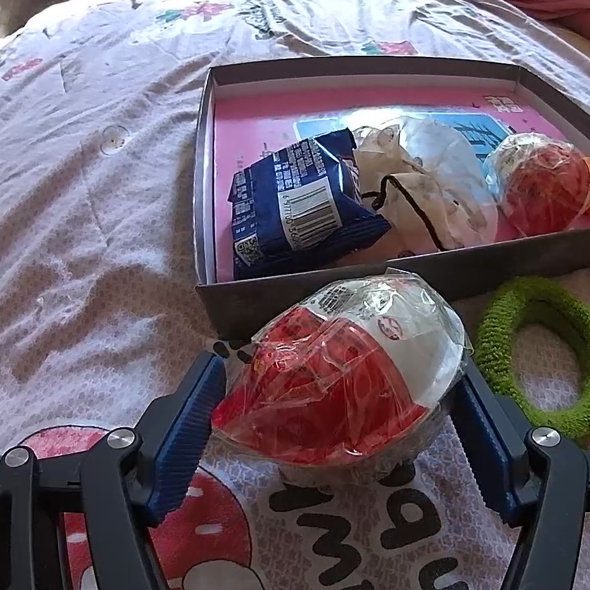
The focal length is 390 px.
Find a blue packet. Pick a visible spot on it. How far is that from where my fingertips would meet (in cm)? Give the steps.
Where the fingertips would meet: pixel (337, 358), depth ≈ 13.1 cm
Blue packet: pixel (299, 215), depth ≈ 14.7 cm
Forward = object depth - fingertip depth = 14.7 - 13.1 = 1.6 cm
Right of the fingertips ≈ -1.4 cm
Down from the fingertips ≈ -5.1 cm
Straight-line distance = √(forward² + right² + down²) = √(1.6² + (-1.4)² + (-5.1)²) = 5.5 cm
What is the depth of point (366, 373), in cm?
8.6
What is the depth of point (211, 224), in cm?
18.7
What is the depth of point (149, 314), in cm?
16.2
